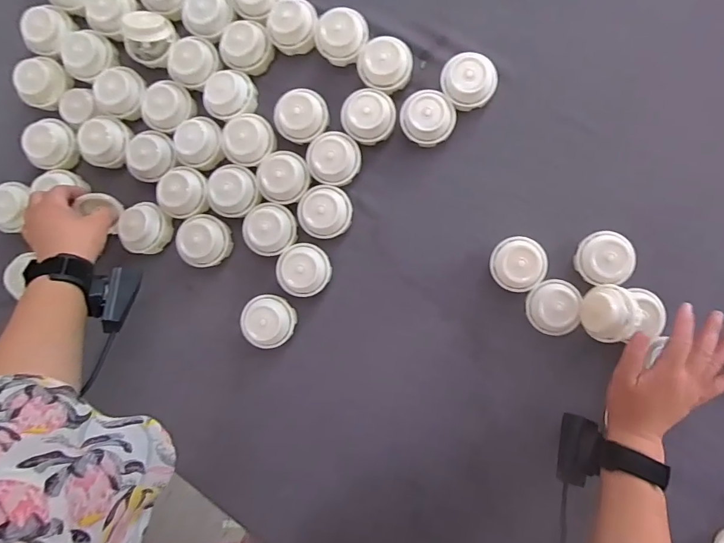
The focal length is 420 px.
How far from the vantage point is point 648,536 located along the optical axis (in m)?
0.352

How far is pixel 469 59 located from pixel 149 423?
0.511 metres

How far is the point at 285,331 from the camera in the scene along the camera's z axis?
0.527m

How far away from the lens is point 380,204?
51.9 centimetres

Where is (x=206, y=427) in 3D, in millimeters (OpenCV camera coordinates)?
(-185, 189, 531)

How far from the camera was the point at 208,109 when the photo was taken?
22.74 inches

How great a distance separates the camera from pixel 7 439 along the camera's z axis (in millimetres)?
333

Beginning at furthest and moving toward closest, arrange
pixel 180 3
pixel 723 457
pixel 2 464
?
pixel 180 3, pixel 723 457, pixel 2 464

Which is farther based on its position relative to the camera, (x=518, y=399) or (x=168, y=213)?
(x=168, y=213)

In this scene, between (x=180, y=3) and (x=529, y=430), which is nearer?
(x=529, y=430)

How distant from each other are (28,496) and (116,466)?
0.067m

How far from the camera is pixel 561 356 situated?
48.2cm

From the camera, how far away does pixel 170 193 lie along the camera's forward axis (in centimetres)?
57.0

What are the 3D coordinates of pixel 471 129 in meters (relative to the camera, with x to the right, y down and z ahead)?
(0.139, -0.178, 0.511)

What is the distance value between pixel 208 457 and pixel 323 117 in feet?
1.470

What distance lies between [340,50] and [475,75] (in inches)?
6.71

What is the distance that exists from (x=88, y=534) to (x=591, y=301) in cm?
49.8

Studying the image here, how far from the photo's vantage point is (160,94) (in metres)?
0.577

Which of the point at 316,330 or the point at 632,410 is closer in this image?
the point at 632,410

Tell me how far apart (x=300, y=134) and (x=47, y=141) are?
380 millimetres

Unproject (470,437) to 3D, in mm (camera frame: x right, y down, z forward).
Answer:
(145, 220, 542)

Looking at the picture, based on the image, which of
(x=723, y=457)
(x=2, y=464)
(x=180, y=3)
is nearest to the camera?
(x=2, y=464)

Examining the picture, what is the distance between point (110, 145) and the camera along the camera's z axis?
1.977 ft
